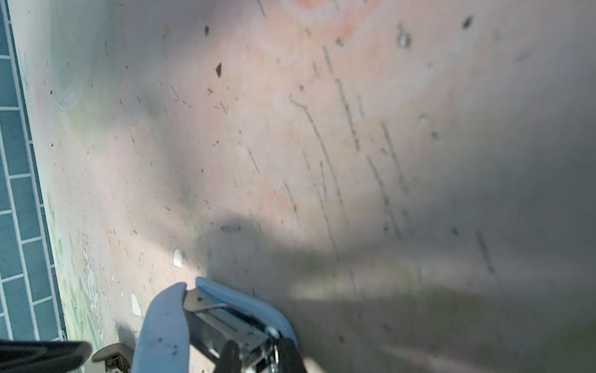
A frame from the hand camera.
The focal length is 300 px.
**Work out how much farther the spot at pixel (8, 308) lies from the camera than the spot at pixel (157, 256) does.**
35.6 cm

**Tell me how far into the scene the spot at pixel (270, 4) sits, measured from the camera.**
8.8 cm

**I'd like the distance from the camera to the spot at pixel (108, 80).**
18.6 cm

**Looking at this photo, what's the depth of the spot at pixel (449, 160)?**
6.5 cm

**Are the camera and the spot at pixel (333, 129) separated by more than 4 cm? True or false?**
True

